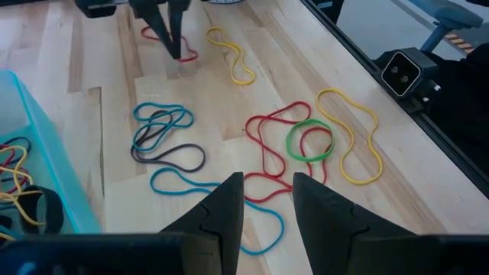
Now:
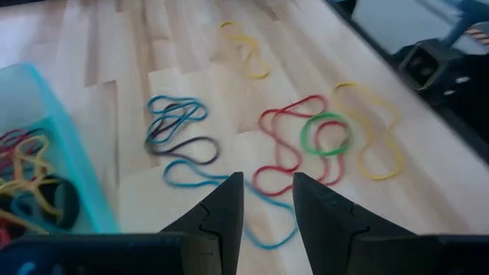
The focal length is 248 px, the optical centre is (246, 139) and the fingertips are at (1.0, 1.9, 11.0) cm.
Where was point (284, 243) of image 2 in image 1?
[270, 249]
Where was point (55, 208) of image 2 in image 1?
[36, 220]
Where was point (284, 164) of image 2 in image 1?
[270, 170]
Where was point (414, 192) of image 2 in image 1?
[394, 196]
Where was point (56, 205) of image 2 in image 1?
[37, 216]
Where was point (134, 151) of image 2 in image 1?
[120, 159]
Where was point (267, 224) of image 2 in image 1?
[253, 230]
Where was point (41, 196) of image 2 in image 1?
[21, 208]
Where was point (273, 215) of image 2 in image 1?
[259, 222]
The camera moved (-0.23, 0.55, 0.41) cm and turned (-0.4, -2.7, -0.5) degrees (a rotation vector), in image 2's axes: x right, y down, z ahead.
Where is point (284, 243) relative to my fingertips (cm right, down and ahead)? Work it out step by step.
In image 1: (270, 249)
Lens distortion: small
Corrected for the turn = (270, 249) rotated by (0.4, 2.7, 0.5) degrees = (281, 248)
Parallax in y = 248 - 243 = 5 px, too small to triangulate
Depth by eye ≈ 21.4 cm
Right of the camera = (x - centre x) × depth / focal length = (284 - 246) × 21.4 / 248 = 3.3 cm
Down from the camera = (y - centre y) × depth / focal length = (243 - 139) × 21.4 / 248 = 9.0 cm
Offset = (right, down, depth) - fingertips = (3.3, 9.0, 21.4) - (1.0, 1.9, 11.0) = (2.3, 7.1, 10.4) cm
Between the fingers? no
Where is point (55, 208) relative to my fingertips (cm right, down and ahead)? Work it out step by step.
In image 1: (36, 220)
Lens distortion: small
Corrected for the turn = (36, 220) rotated by (0.4, 2.7, 0.5) degrees = (55, 213)
Parallax in y = 213 - 208 = 5 px, too small to triangulate
Depth by eye ≈ 22.4 cm
Right of the camera ≈ -17.5 cm
Down from the camera ≈ 6.3 cm
Offset = (right, down, depth) - fingertips = (-17.5, 6.3, 22.4) - (1.0, 1.9, 11.0) = (-18.5, 4.4, 11.4) cm
Between the fingers? no
